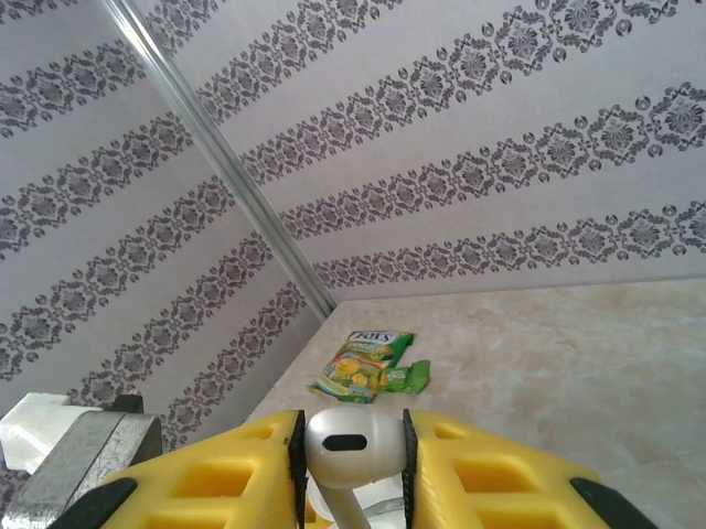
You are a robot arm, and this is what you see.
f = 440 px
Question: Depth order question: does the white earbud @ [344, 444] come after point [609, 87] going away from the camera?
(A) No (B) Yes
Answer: (A)

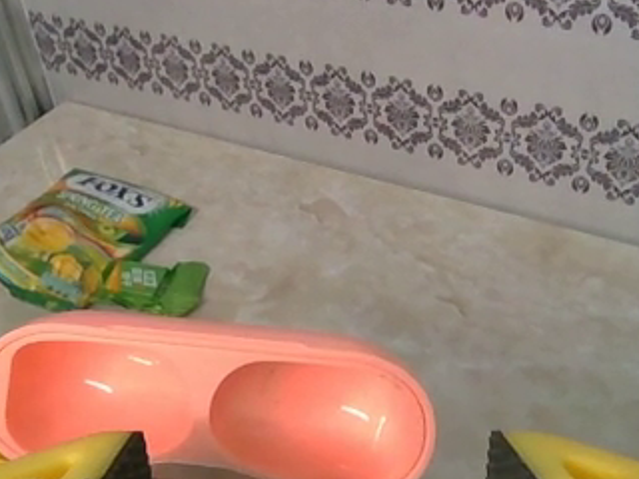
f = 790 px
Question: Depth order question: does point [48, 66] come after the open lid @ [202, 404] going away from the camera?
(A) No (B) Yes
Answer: (B)

